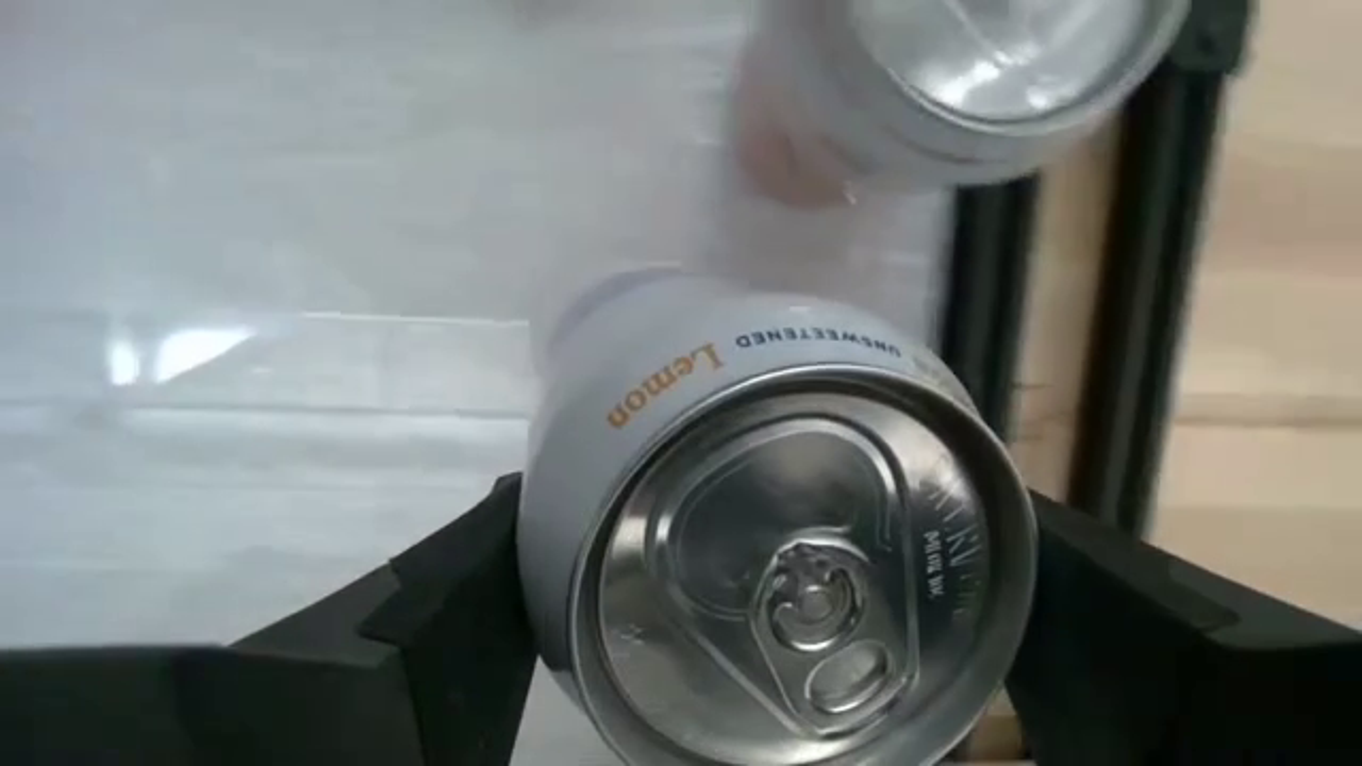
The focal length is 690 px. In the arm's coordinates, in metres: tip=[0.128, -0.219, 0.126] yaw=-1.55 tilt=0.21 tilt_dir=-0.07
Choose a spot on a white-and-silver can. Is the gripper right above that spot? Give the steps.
White-and-silver can: at (777, 535)
Going straight down, the gripper lands at: (761, 501)
Error right in the picture ≈ -0.003 m
Error up in the picture ≈ 0.007 m (measured in the arm's xy plane; from this camera angle, the point appears below the landing spot)
Picture right, in the arm's axes = (cos(yaw), sin(yaw)) = (cos(-1.55), sin(-1.55)) = (0.021, -1.000)
Picture up, in the arm's axes = (-sin(yaw), cos(yaw)) = (1.000, 0.021)
Move = error right × picture right + error up × picture up = -0.003 × (0.021, -1.000) + 0.007 × (1.000, 0.021) = (0.007, 0.003) m
Goal = tip + move = (0.128, -0.219) + (0.007, 0.003) = (0.135, -0.216) m
Length of the move = √(0.007² + 0.003²) = 0.008 m
Lined up (within 0.02 m)? 0.008 < 0.02, so yes
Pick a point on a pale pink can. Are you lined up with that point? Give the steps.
Pale pink can: at (958, 67)
Going straight down, the gripper lands at: (761, 501)
Error right in the picture ≈ 0.038 m
Error up in the picture ≈ 0.073 m
Picture right, in the arm's axes = (cos(yaw), sin(yaw)) = (cos(-1.55), sin(-1.55)) = (0.021, -1.000)
Picture up, in the arm's axes = (-sin(yaw), cos(yaw)) = (1.000, 0.021)
Move = error right × picture right + error up × picture up = 0.038 × (0.021, -1.000) + 0.073 × (1.000, 0.021) = (0.074, -0.036) m
Goal = tip + move = (0.128, -0.219) + (0.074, -0.036) = (0.202, -0.255) m
Length of the move = √(0.074² + (-0.036)²) = 0.082 m
Lined up (within 0.02 m)? 0.082 ≥ 0.02, so no
